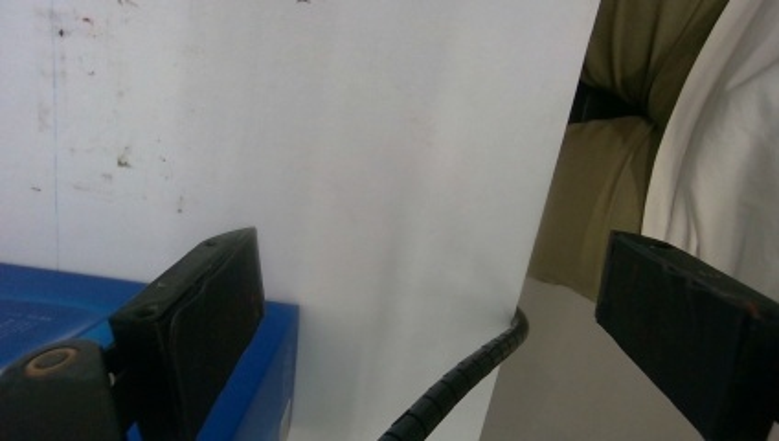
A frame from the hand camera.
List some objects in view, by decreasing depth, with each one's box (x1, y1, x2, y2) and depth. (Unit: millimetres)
- white cloth: [643, 0, 779, 300], 303 mm
- blue box: [0, 263, 299, 441], 211 mm

